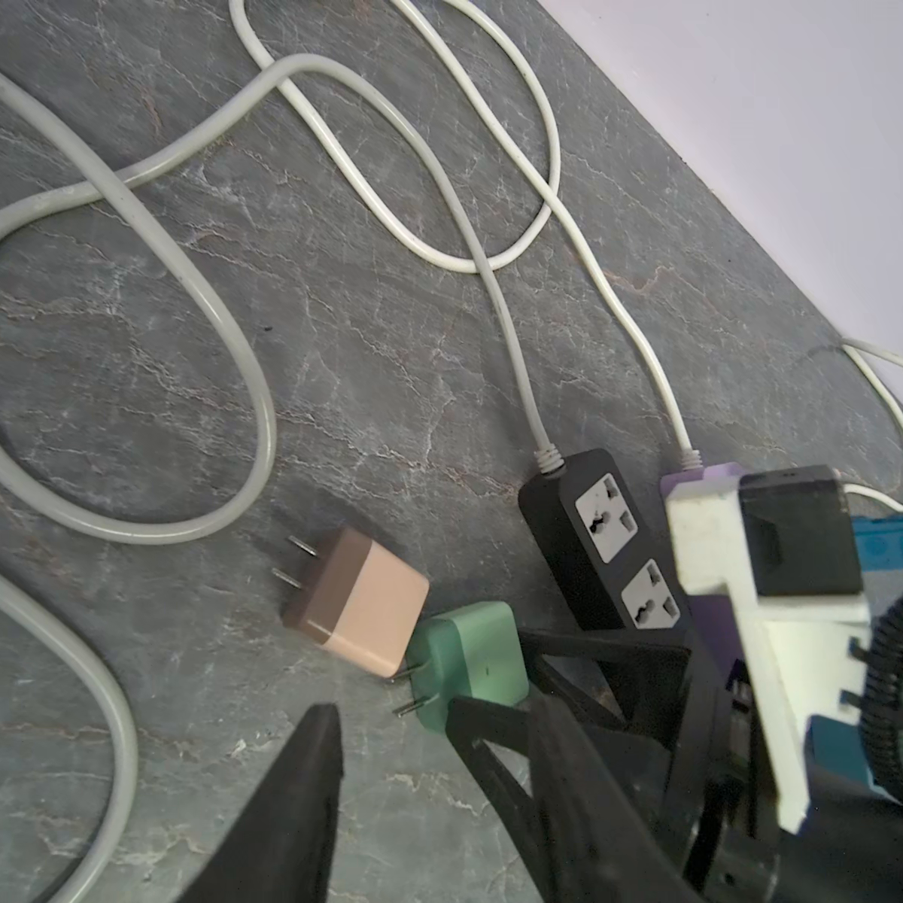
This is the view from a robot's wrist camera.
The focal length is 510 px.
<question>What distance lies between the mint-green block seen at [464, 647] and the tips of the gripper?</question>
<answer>12.3 cm</answer>
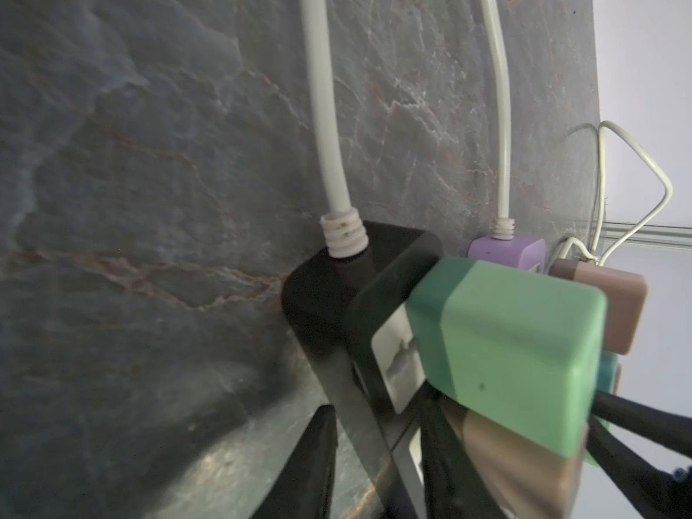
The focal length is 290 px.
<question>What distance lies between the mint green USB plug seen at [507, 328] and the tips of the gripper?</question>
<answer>5.3 cm</answer>
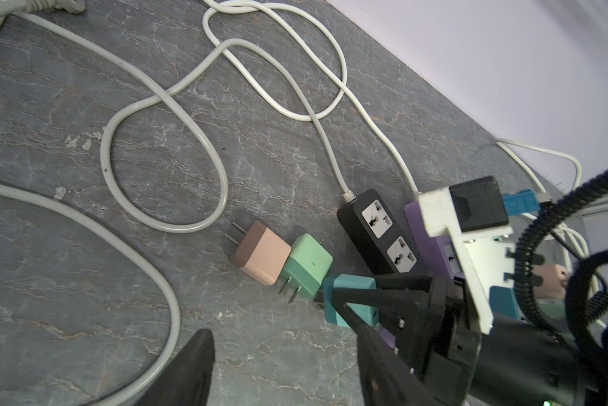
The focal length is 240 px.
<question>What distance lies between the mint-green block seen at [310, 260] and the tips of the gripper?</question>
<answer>14.4 cm</answer>
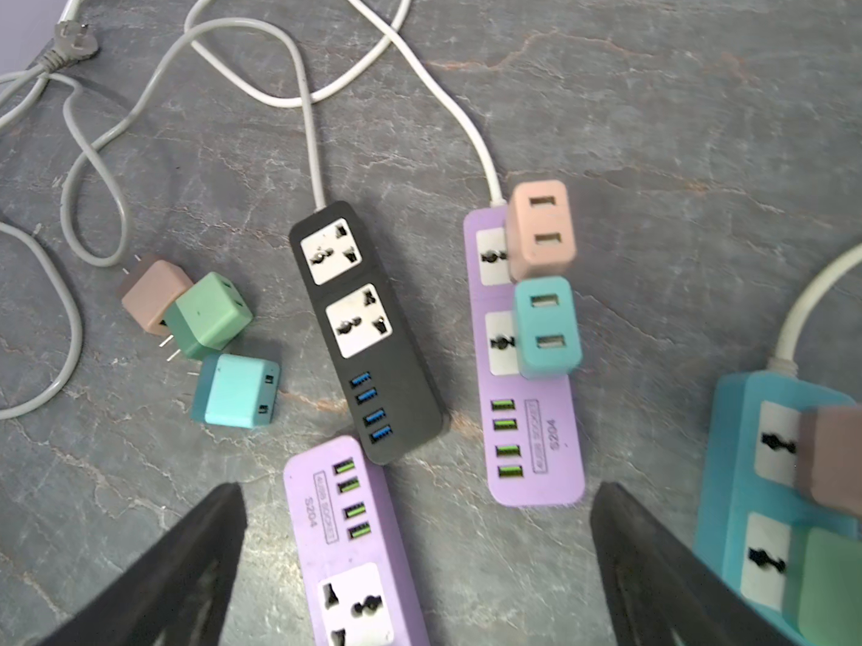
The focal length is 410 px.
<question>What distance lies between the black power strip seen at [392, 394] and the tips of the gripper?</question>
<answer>14.5 cm</answer>
